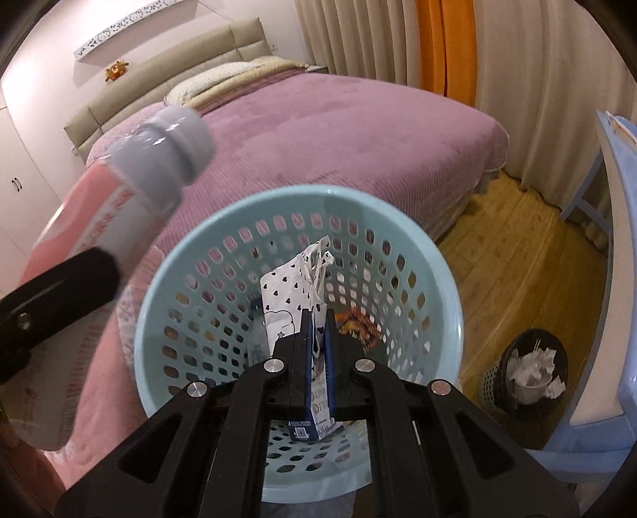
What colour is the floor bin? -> Black
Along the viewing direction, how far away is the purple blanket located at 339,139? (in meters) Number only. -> 0.630
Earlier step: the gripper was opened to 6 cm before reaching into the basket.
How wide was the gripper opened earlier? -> 6 cm
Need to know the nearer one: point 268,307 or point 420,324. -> point 268,307
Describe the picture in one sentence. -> A gripper's black jaws reach over a light blue perforated basket holding a few items, with a bottle at the left and a bed and a small waste bin in the room behind.
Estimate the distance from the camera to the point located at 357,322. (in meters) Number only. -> 0.331
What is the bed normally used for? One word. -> Sleeping
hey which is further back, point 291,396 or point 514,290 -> point 514,290
